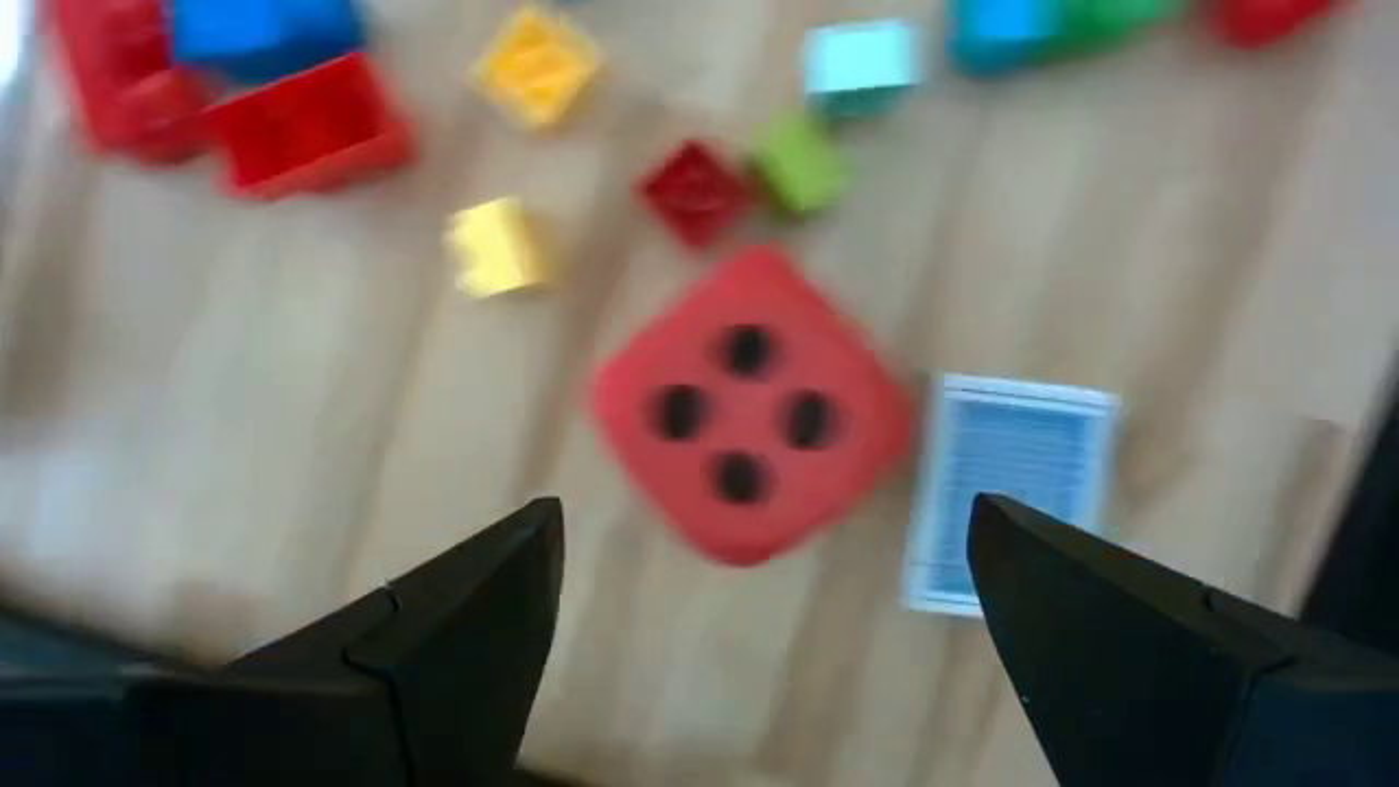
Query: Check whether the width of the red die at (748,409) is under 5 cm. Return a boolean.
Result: false
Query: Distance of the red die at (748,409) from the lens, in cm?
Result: 20.4
